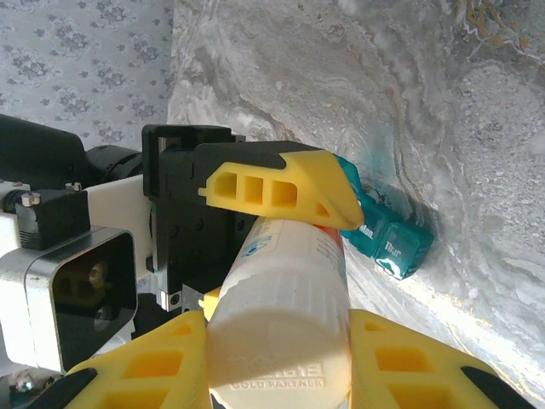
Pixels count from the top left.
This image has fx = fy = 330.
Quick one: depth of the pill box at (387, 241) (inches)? approximately 10.1 inches
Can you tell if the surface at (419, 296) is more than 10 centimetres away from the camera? yes
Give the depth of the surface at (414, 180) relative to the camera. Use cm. approximately 25.9 centimetres
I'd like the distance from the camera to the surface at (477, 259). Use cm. approximately 22.7 centimetres
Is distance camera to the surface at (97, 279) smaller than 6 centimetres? no
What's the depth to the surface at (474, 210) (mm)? approximately 225 millimetres
